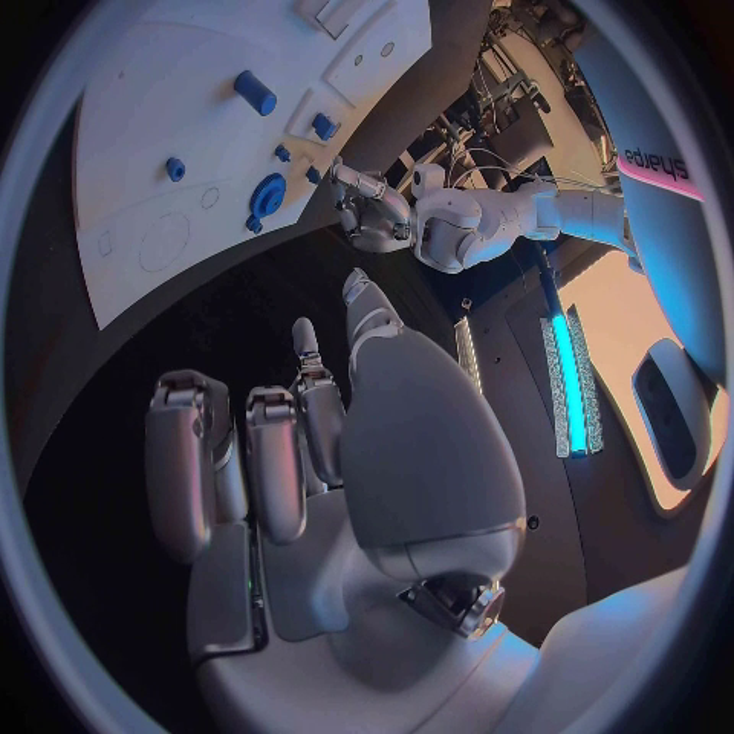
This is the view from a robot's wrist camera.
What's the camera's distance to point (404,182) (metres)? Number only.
1.36
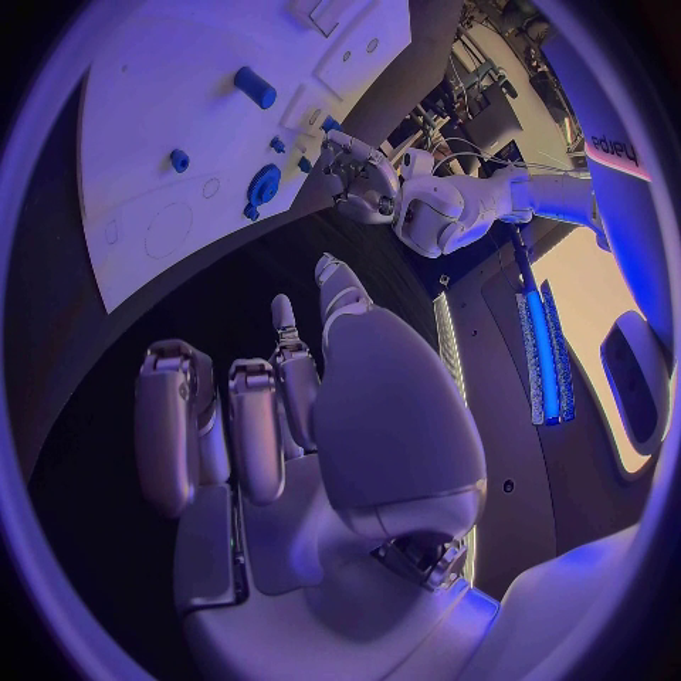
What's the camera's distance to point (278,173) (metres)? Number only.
0.25
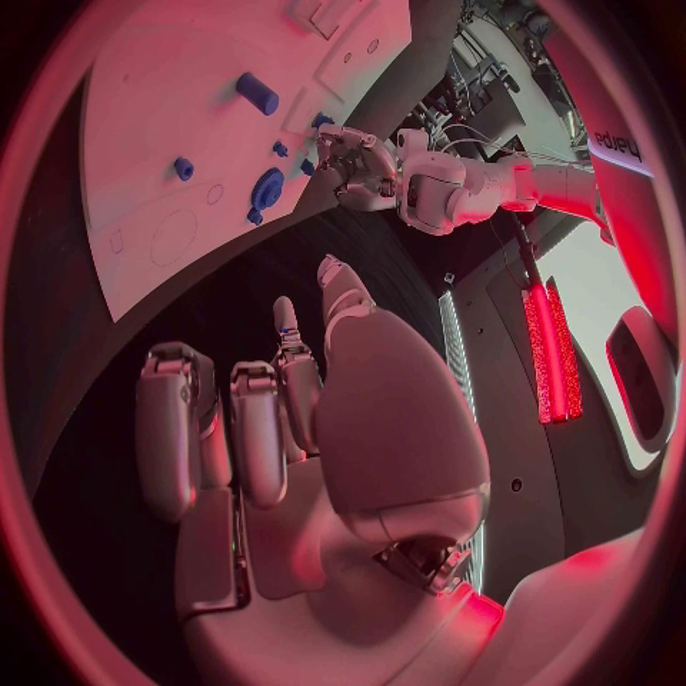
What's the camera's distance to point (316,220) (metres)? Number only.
1.24
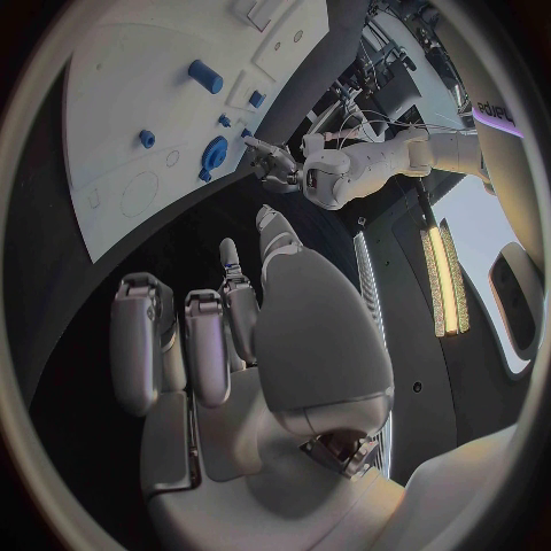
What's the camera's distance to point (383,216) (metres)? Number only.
2.14
